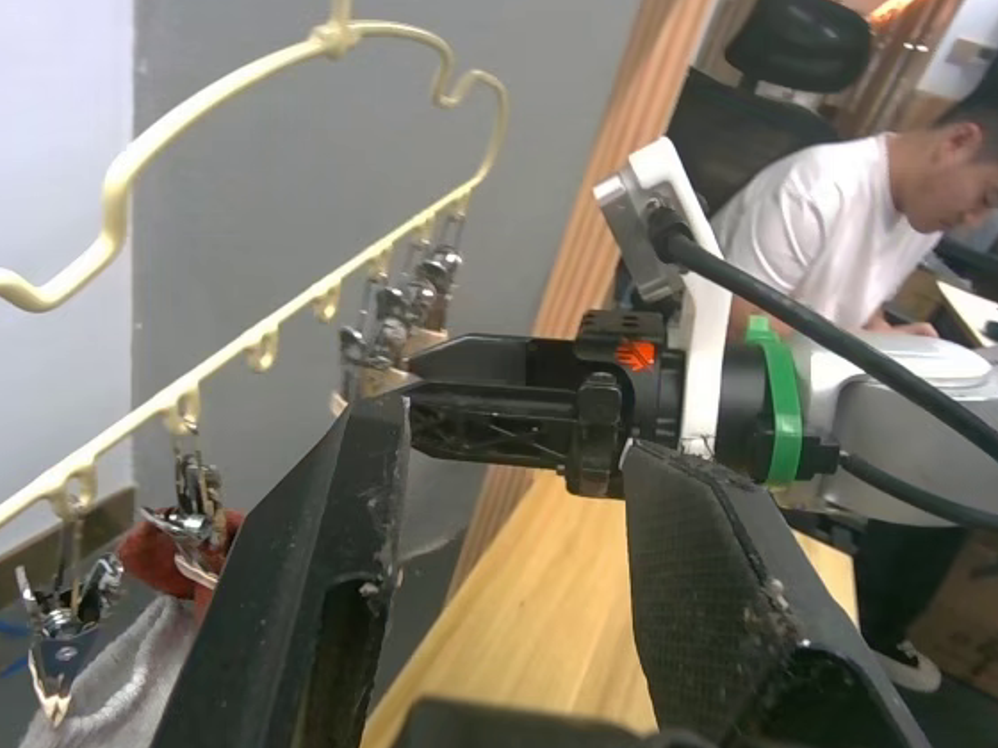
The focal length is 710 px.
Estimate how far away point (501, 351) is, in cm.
22.2
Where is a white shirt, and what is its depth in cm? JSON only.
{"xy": [815, 225], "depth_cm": 95.5}
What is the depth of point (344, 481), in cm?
7.5
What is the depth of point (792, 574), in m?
0.065
